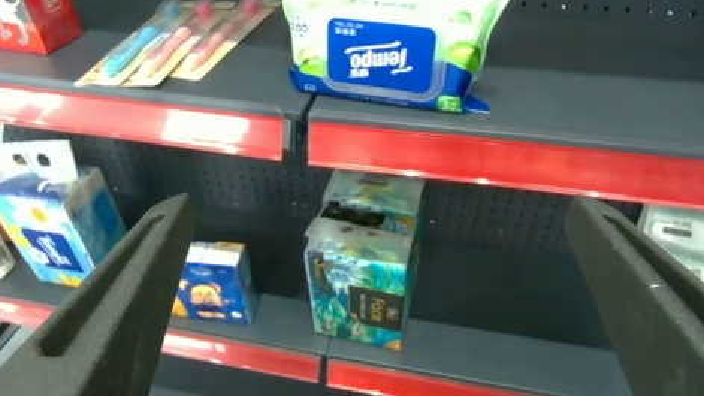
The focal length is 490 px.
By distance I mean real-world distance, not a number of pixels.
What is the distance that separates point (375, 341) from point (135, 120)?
43.8cm

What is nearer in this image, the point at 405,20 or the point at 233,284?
the point at 405,20

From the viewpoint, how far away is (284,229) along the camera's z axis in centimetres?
89.4

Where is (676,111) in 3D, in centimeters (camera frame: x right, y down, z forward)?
(29.4, -7.7, 45.5)

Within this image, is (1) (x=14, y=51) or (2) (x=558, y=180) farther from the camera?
(1) (x=14, y=51)

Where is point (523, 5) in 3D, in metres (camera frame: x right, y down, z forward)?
(0.216, -0.239, 0.636)

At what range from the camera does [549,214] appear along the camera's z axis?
0.811 m

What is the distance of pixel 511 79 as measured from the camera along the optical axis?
1.661ft

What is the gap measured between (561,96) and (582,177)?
101mm

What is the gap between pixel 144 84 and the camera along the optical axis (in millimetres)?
482

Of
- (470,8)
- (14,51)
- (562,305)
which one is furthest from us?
(562,305)

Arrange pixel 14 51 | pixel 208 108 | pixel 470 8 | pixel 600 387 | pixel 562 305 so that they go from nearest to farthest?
pixel 470 8
pixel 208 108
pixel 14 51
pixel 600 387
pixel 562 305

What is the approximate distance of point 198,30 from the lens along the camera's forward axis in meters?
0.572

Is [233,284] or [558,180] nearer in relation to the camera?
[558,180]

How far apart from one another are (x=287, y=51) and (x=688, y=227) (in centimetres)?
61.5

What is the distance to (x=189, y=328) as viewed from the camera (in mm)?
730

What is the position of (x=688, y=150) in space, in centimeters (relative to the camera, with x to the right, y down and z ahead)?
(26.9, -3.7, 39.9)

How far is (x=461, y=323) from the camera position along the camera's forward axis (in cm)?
75.9

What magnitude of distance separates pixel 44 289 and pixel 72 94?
455 mm

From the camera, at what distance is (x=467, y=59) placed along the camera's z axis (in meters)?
0.420

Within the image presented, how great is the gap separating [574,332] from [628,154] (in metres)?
0.437

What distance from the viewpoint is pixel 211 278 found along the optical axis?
67.0 cm

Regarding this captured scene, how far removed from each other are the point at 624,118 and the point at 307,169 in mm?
510
